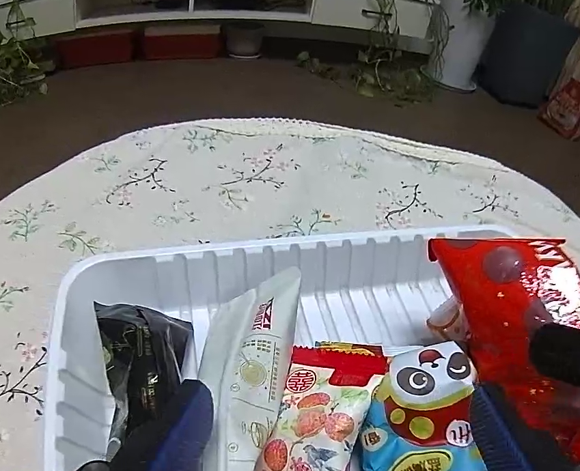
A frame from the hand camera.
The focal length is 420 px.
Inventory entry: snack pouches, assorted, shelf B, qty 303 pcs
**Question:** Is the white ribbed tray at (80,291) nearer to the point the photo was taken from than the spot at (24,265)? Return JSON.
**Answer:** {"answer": true}

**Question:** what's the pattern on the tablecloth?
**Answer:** small flowers and leafy sprigs

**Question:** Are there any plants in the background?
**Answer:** Yes, there are leafy plants near the cabinet at the back.

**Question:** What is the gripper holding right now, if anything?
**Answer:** nothing that I can see

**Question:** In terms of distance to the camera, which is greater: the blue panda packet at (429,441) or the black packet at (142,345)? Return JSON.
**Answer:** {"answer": "black packet"}

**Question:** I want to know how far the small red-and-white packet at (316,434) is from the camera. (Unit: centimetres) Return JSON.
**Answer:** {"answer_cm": 14.4}

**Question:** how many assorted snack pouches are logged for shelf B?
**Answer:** 303 pcs

